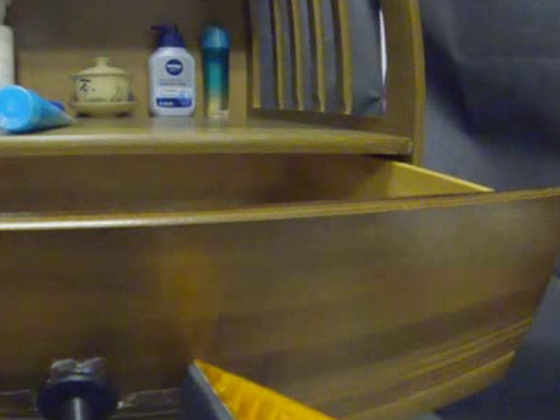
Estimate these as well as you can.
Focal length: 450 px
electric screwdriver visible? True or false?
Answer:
false
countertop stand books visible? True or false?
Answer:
false
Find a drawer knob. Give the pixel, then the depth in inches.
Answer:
(77, 392), 4.6 in
